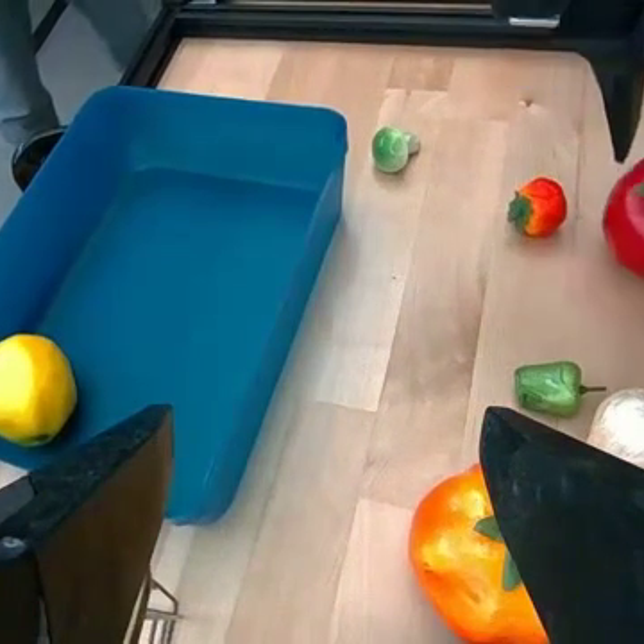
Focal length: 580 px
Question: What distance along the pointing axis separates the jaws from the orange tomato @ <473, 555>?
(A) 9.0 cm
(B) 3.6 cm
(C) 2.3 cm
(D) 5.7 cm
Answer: (A)

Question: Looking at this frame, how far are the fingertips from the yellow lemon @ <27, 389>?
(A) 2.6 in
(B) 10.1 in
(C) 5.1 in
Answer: (B)

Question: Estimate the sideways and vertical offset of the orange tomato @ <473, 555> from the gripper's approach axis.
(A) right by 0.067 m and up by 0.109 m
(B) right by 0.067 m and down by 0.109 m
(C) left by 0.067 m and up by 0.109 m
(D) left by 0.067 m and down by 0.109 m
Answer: (B)

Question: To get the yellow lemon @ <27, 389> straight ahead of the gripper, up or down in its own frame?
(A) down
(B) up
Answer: (A)

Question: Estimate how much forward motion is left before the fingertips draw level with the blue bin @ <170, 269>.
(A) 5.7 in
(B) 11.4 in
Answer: (B)

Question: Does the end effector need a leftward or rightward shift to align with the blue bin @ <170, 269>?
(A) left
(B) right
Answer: (A)

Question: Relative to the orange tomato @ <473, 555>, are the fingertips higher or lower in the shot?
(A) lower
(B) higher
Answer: (B)

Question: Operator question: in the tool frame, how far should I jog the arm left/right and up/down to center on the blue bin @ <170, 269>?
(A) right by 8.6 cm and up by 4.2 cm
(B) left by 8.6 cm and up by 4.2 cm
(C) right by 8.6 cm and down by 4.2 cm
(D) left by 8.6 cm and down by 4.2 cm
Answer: (D)

